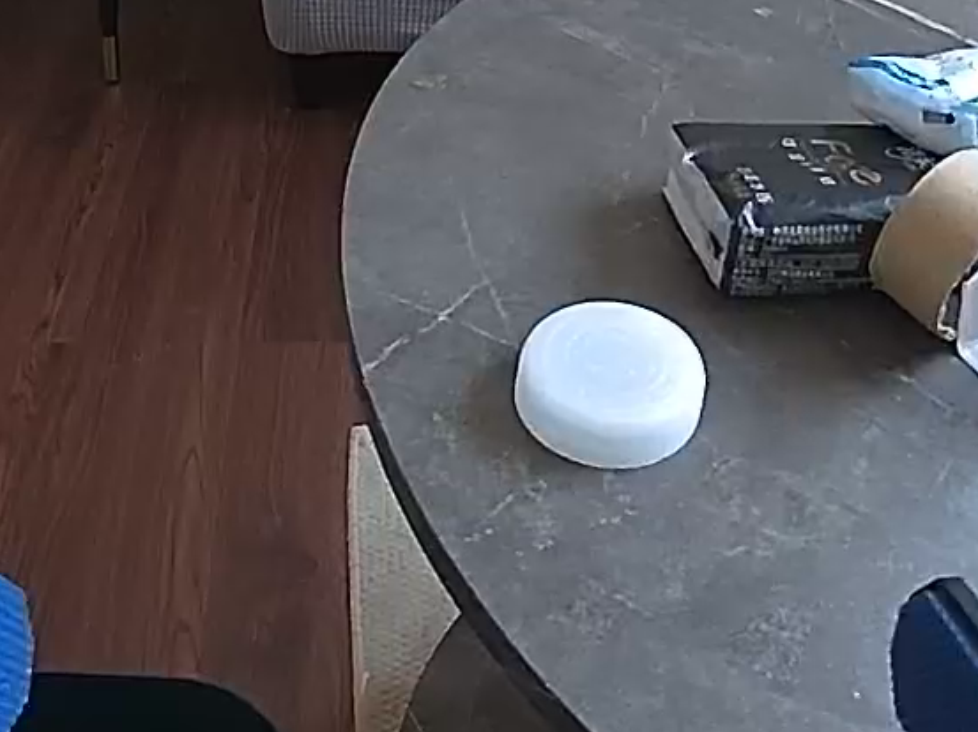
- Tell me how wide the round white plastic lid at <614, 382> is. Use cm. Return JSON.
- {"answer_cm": 3.9}
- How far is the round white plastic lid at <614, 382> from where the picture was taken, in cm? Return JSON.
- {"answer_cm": 22.0}
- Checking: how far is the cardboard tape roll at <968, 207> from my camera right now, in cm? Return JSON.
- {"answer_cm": 22.3}
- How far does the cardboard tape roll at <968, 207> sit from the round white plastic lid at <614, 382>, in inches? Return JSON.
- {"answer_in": 3.5}
